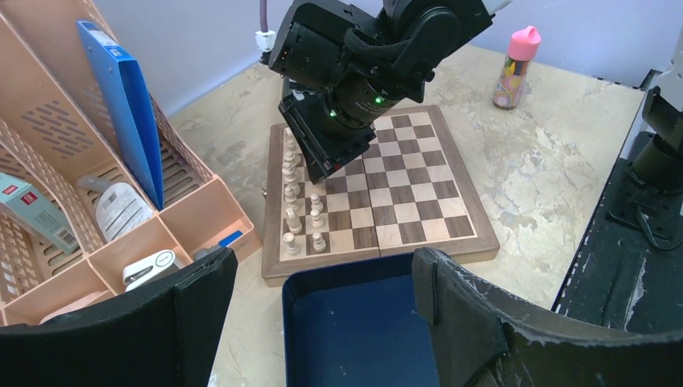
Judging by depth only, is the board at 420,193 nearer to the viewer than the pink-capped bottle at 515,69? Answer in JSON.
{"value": true}
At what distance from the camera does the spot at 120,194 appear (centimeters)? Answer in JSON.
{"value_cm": 50.1}
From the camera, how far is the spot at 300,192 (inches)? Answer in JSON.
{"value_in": 19.2}
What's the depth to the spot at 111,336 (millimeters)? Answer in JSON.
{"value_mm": 69}
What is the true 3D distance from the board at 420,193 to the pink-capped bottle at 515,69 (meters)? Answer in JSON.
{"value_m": 0.277}
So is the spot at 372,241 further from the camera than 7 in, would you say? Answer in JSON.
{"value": true}
